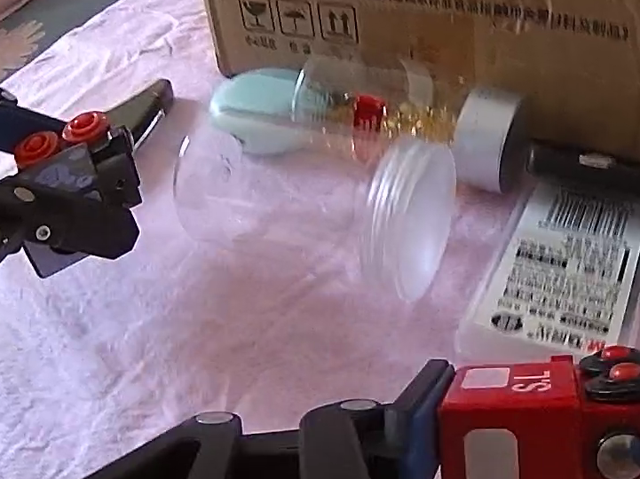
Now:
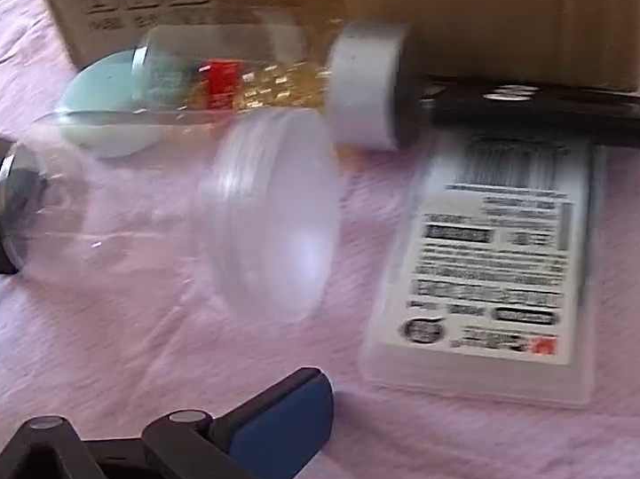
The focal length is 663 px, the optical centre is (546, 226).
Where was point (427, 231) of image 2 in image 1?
[517, 252]
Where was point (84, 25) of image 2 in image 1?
[240, 38]
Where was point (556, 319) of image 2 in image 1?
[606, 330]
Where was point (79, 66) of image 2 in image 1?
[228, 71]
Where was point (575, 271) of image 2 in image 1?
[625, 299]
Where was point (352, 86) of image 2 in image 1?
[474, 136]
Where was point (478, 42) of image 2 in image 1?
[574, 116]
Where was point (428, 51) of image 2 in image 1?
[535, 118]
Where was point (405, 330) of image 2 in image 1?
[492, 321]
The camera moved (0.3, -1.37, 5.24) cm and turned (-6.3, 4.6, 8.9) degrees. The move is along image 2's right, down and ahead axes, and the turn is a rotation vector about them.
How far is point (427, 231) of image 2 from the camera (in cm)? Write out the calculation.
Same point in image 1: (517, 252)
Lens distortion: small
Without the rotation = (517, 252) rotated by (6.3, -4.6, -8.9) degrees = (462, 188)
Disparity in y = 188 - 231 = -43 px
Pixels from centre = 188 - 226 = -38 px
Depth = (focal length · move down - pixels from centre · move ahead) / disparity = (663 · (-1.37) - (-38) · 5.24) / (-43) = (-908.31 - (-199.12)) / (-43) = -709.19 / (-43) = 16.5 cm
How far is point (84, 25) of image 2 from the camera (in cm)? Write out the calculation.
Same point in image 1: (240, 38)
Lens distortion: too large to triangulate
Depth ≈ 21.4 cm
